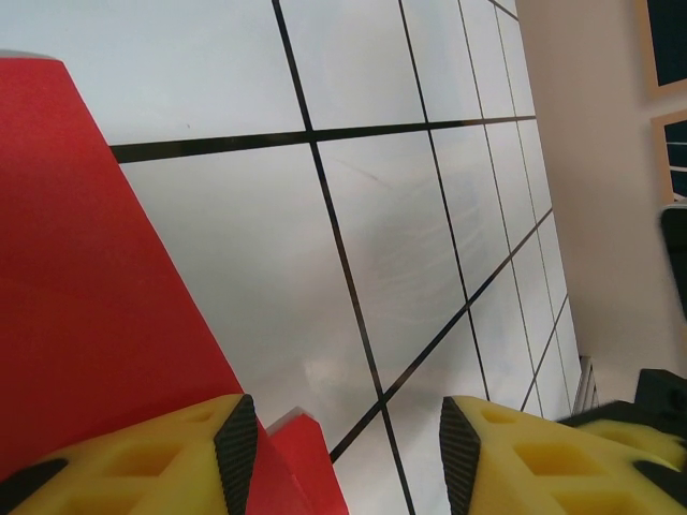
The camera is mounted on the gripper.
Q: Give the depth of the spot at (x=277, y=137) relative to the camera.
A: 13.1 cm.
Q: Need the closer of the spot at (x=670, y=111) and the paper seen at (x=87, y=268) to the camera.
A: The paper seen at (x=87, y=268).
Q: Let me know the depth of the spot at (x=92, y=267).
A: 8.0 cm.
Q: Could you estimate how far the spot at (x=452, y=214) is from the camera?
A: 23.6 cm.
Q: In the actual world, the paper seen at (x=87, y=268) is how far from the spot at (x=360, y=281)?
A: 9.5 cm.
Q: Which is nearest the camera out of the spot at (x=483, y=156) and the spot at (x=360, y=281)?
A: The spot at (x=360, y=281).
